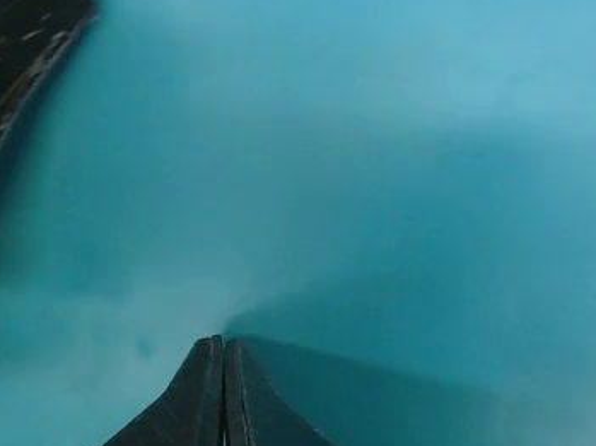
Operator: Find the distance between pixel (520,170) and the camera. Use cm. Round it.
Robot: Approx. 13 cm
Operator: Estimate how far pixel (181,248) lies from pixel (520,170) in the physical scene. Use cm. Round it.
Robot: Approx. 7 cm
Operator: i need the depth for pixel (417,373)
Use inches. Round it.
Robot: Approx. 5 in
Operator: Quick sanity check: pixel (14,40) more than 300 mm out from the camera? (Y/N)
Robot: N
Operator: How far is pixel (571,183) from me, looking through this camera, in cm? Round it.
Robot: Approx. 13 cm
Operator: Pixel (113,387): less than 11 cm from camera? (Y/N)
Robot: N
